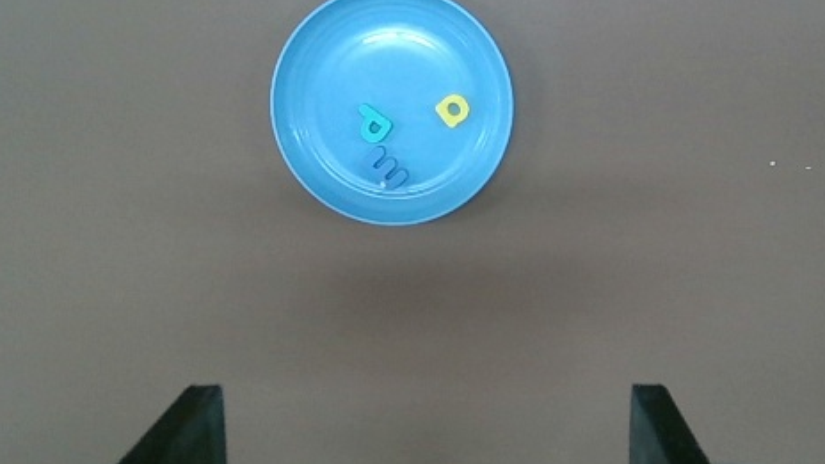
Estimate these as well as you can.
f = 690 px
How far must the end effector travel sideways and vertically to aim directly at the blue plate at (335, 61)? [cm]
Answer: The move is 10.4cm left and 9.1cm up.
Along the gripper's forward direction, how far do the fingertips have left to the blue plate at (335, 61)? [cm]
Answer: Close to 41.4cm.
